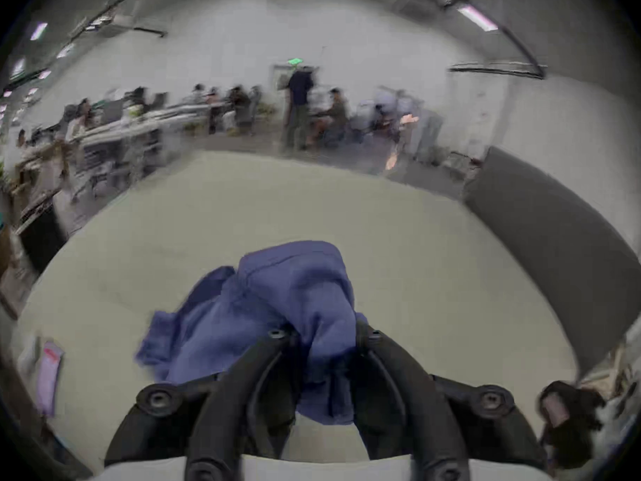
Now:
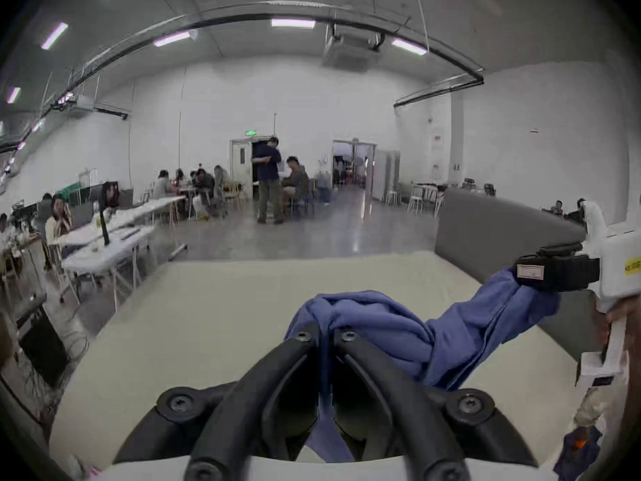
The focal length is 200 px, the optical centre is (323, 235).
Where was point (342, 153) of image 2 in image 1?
[384, 102]
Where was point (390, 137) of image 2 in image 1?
[437, 99]
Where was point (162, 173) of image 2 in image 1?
[197, 87]
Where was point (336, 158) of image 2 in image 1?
[376, 105]
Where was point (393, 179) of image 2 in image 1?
[430, 140]
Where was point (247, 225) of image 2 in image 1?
[274, 146]
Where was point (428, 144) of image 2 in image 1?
[473, 118]
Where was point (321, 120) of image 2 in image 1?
[370, 63]
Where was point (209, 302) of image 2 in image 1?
[241, 181]
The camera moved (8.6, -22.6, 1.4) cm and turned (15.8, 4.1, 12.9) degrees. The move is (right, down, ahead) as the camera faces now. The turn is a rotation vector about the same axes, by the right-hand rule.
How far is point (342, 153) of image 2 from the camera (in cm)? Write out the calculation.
Match in image 1: (384, 102)
Lens distortion: too large to triangulate
Depth ≈ 715.8 cm
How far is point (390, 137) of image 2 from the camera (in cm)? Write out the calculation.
Match in image 1: (437, 99)
Lens distortion: too large to triangulate
Depth ≈ 685.4 cm
